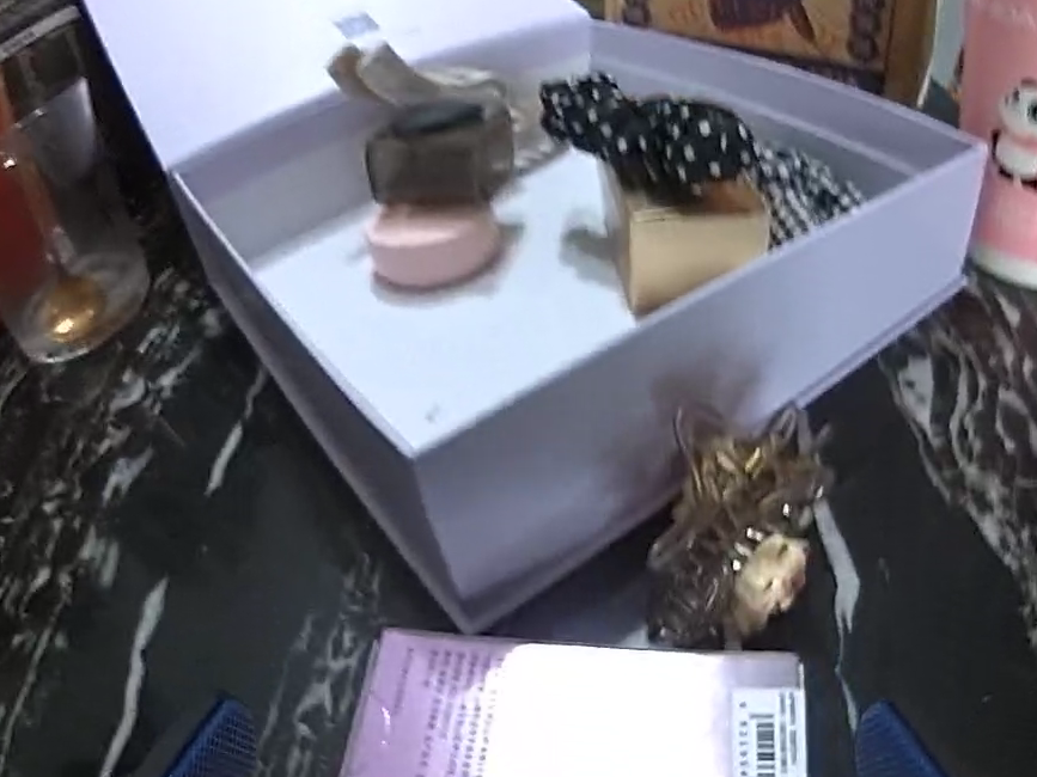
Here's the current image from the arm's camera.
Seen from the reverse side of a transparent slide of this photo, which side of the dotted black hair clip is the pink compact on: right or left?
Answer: right
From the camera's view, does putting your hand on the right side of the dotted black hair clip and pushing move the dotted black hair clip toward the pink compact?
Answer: yes
